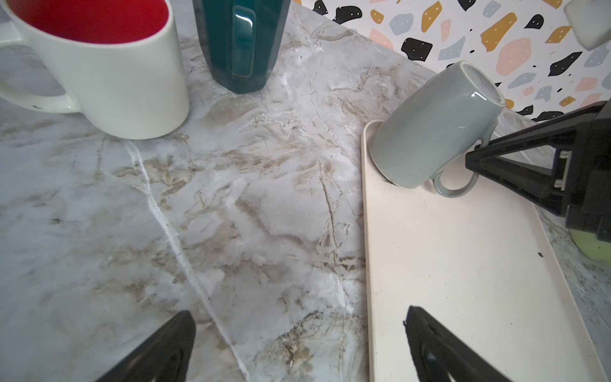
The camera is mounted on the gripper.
Fingers closer to the beige tray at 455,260 or the marble at 211,219?

the marble

How far left/right must the TCP travel to sit in line with the dark green mug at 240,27?

left 0.041 meters

What 3D move, in the hand's own frame, puts the fingertips on the white handle at 58,104?

left 0.180 meters, up 0.075 meters and forward 0.109 meters

Give the along-axis distance from the fingertip plane to the dark green mug.

0.115 meters

Robot, how far up or down in your own frame do you need to shift to line up with the dark green mug?

up 0.120 meters

